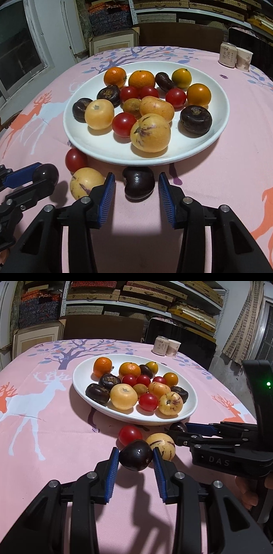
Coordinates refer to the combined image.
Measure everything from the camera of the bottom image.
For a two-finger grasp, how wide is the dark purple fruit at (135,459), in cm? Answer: 3.1cm
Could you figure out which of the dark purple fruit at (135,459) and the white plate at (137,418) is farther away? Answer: the white plate
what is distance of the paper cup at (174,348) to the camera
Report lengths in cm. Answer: 54.1cm
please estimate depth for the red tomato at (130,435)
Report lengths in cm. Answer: 15.6cm
